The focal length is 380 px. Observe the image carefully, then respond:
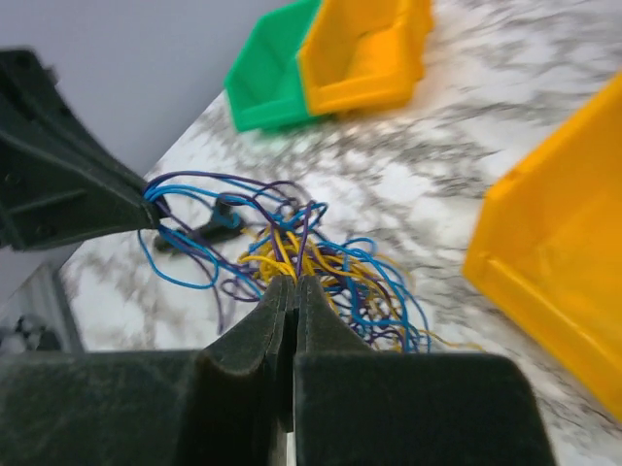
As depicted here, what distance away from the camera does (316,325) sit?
92 mm

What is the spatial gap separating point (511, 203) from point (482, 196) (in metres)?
0.094

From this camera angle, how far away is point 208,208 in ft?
1.604

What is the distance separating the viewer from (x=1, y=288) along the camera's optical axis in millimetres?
640

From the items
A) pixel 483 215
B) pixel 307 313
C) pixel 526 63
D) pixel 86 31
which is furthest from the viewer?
pixel 86 31

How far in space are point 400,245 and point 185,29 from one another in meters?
0.580

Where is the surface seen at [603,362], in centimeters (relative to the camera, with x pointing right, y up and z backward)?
(13.8, -6.1, -18.0)

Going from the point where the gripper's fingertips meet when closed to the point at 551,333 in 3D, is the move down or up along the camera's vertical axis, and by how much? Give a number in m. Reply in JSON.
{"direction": "down", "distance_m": 0.033}

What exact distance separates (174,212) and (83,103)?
0.262 m

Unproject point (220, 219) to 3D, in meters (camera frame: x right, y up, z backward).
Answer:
(-0.104, 0.017, -0.426)

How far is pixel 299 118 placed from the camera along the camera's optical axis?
18.10 inches

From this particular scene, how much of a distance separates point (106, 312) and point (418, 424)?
21.21 inches

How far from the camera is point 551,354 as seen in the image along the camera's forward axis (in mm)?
226

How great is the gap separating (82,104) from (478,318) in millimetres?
654

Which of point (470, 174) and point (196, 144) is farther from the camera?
point (196, 144)

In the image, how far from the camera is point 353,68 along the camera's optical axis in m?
0.496

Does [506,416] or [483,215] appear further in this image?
[483,215]

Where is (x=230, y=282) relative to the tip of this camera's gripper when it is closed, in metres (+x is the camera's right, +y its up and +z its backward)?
(-0.079, -0.029, -0.246)

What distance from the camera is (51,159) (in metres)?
0.180

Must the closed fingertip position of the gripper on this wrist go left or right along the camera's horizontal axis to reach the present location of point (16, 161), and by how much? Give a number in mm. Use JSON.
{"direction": "left", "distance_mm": 144}

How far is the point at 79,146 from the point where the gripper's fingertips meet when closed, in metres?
0.138

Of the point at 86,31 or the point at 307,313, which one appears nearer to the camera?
the point at 307,313

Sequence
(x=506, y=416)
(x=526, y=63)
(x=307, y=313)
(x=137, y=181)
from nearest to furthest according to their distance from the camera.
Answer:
(x=506, y=416)
(x=307, y=313)
(x=137, y=181)
(x=526, y=63)

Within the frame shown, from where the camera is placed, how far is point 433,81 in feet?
1.347

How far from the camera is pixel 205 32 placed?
2.231 ft

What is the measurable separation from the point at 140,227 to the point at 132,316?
0.314 metres

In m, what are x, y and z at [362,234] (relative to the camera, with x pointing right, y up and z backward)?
(0.044, 0.001, -0.347)
